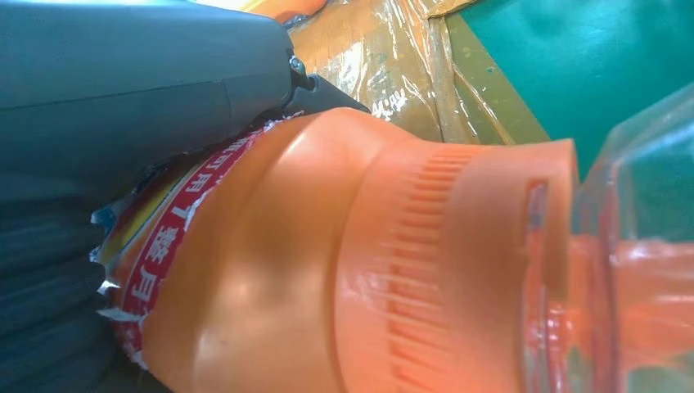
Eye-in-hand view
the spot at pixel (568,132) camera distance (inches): 6.0
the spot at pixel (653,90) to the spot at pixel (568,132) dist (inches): 1.4
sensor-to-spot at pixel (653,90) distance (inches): 5.7
